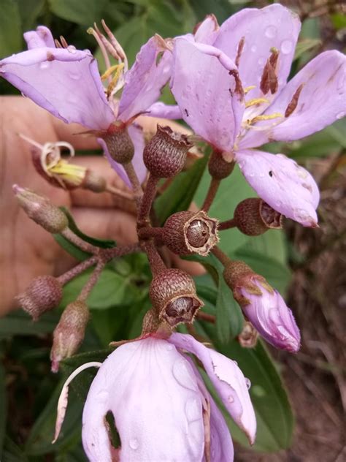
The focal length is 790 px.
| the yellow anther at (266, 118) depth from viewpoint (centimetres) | 21.1 |
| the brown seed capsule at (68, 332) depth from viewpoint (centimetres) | 20.6 |
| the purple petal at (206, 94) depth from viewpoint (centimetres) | 19.1 |
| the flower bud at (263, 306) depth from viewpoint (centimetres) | 19.4 |
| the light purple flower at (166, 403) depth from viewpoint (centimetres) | 17.5 |
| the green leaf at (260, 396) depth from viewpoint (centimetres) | 27.7 |
